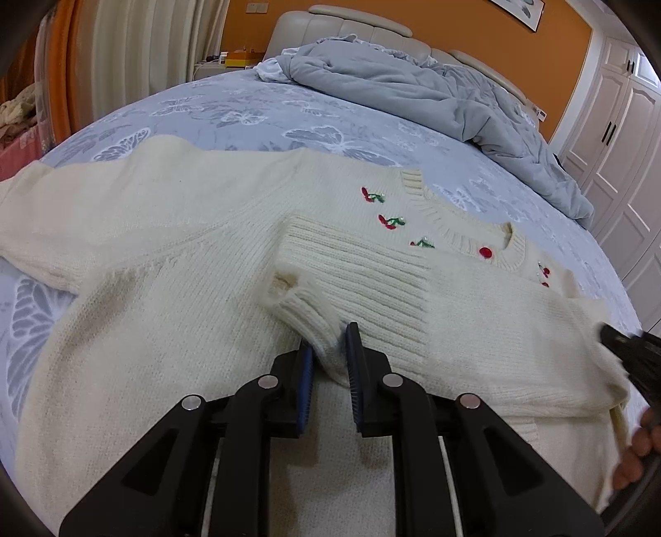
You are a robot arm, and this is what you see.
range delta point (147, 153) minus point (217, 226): 3.3 cm
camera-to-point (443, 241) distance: 19.6 cm
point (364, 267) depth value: 14.5 cm
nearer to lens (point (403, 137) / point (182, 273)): Point (182, 273)
